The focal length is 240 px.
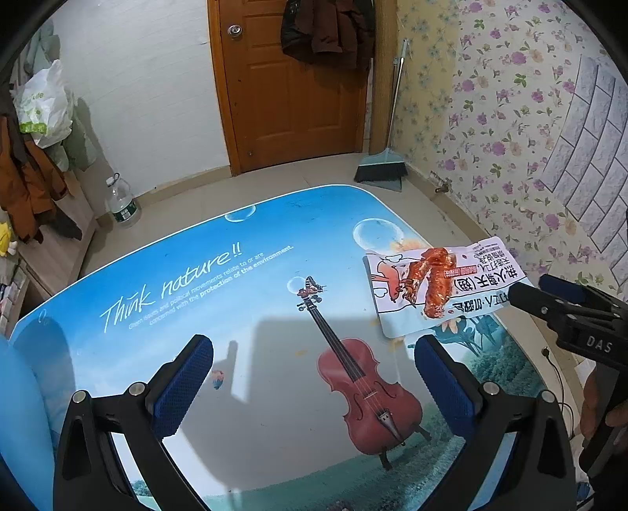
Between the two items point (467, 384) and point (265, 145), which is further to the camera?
point (265, 145)

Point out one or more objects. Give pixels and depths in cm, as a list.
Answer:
- printed tabletop (220, 299): 17.5 cm

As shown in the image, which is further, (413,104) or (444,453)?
(413,104)

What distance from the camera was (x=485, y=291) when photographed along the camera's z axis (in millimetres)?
163

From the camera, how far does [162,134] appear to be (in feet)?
3.305

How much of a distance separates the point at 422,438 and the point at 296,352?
9.8 centimetres

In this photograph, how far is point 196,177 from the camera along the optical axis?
1282 millimetres

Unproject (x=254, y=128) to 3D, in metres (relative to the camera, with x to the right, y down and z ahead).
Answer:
(-0.345, -0.799, 1.214)

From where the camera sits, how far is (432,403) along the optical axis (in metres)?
0.118

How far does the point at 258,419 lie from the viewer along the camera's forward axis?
11.8 cm

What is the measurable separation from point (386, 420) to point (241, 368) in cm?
9.5

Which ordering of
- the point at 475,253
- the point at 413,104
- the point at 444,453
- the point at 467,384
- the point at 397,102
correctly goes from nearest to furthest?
1. the point at 467,384
2. the point at 444,453
3. the point at 475,253
4. the point at 413,104
5. the point at 397,102

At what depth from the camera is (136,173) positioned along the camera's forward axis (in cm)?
108.1

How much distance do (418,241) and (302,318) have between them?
0.131 meters

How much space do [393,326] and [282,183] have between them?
1287 mm

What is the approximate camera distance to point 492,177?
2.592 feet

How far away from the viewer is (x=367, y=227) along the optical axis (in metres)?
0.225

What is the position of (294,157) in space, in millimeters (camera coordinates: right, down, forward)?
(-124, -706, 1451)
